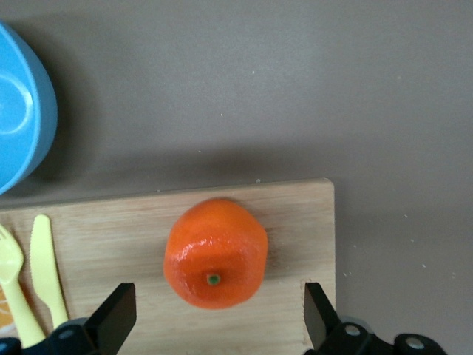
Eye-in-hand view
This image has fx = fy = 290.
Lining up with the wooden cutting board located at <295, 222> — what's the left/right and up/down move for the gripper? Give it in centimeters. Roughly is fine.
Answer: Right by 6cm, up by 2cm.
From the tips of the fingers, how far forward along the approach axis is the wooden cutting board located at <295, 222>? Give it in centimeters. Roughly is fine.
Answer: ~7cm.
